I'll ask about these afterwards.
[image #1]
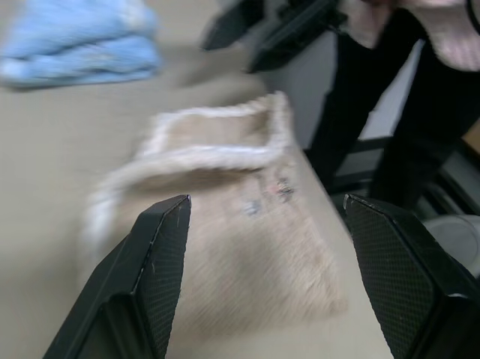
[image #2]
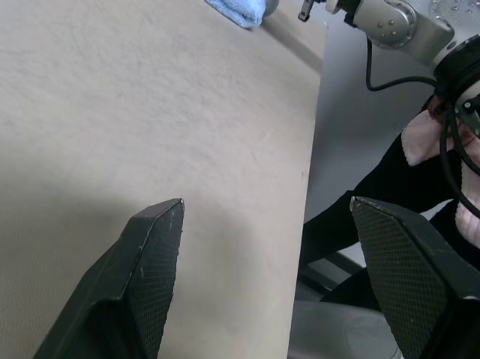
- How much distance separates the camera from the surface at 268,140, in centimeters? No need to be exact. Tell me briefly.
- Roughly 23 cm from the viewpoint.
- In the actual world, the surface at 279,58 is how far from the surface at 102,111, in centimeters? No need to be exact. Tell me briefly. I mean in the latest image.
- 26 cm
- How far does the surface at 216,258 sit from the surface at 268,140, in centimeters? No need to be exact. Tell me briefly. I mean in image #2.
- About 12 cm, straight-line.
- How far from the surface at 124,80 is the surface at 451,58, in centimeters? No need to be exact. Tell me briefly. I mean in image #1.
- Close to 50 cm.
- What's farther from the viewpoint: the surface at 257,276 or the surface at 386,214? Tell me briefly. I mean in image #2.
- The surface at 257,276 is further.
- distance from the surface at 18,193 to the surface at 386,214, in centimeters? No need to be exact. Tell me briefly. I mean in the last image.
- About 13 cm.
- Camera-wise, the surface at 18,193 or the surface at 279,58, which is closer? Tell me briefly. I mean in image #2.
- The surface at 18,193, it seems.
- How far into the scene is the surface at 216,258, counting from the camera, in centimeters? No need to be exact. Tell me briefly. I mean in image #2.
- Roughly 14 cm from the viewpoint.
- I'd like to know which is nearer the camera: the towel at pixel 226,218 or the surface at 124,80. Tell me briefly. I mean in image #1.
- The towel at pixel 226,218 is in front.
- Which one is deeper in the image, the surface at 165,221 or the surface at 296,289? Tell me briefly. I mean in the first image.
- It's the surface at 296,289.
